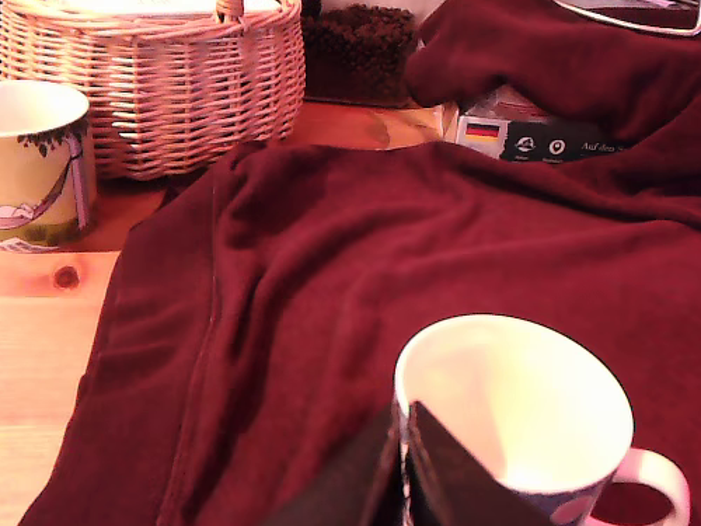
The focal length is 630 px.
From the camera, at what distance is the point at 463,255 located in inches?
14.57

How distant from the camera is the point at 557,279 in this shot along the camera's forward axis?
0.358m

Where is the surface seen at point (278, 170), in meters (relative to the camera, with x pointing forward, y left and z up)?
(0.406, 0.046, 0.059)

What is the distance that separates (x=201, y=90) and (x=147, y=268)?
5.77 inches

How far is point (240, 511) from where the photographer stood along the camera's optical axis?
238 millimetres

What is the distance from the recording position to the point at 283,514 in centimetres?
8.4

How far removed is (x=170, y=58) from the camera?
0.424 meters

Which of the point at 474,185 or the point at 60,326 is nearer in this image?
the point at 60,326

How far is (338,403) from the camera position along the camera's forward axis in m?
0.283

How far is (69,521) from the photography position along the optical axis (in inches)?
9.14

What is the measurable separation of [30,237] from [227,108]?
0.157 m

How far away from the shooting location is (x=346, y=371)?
299mm

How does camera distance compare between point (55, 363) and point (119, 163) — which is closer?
point (55, 363)

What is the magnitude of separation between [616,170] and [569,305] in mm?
162

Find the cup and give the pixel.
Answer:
(513, 410)

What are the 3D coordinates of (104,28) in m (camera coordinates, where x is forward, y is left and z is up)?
(0.409, 0.153, 0.146)

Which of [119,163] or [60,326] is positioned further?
[119,163]

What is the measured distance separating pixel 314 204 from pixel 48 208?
6.08 inches
